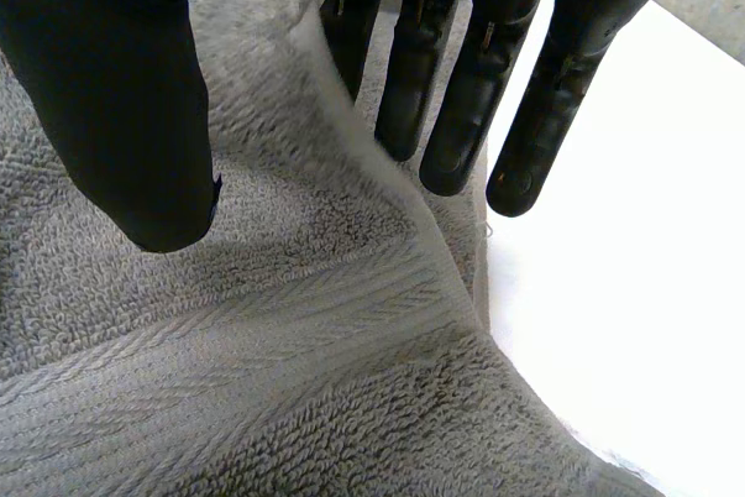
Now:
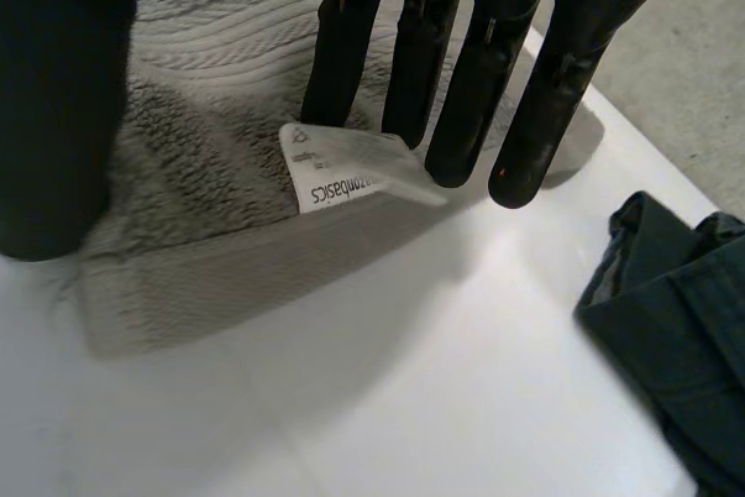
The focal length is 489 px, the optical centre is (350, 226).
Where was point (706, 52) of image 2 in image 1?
out of view
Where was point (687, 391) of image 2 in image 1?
out of view
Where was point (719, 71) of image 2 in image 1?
out of view
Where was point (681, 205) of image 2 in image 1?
out of view
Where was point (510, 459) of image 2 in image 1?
out of view
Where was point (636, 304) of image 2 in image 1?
out of view
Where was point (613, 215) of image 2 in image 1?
out of view
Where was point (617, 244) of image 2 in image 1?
out of view
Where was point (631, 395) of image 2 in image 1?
out of view
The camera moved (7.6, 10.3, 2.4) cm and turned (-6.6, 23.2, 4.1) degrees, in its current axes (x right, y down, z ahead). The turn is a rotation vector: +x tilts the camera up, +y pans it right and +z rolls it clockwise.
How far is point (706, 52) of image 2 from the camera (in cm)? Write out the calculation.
Match in image 1: out of view, so can't triangulate
Estimated depth ≈ 46.4 cm
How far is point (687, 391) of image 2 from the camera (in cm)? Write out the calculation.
Match in image 1: out of view, so can't triangulate
Estimated depth ≈ 15.2 cm
